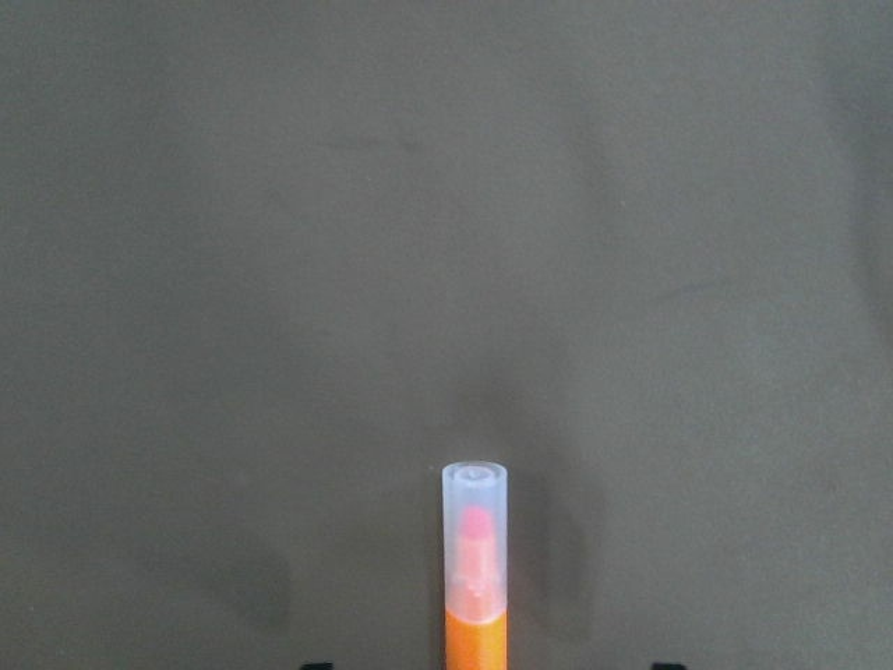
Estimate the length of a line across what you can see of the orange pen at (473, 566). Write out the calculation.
Real span ≈ 1.5 cm
Opposite edges: (444, 566), (505, 566)
Apparent span = 505 − 444 = 61 px
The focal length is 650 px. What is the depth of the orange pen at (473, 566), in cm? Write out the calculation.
Depth = focal length × real span ÷ apparent span = 650 × 1.5 ÷ 61 = 16.0 cm
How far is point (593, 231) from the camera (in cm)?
15.5
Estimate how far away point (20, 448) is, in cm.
17.0
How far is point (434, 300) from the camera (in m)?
0.159
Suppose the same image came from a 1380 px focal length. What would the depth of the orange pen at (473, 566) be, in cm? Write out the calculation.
Depth = focal length × real span ÷ apparent span = 1380 × 1.5 ÷ 61 = 33.9 cm
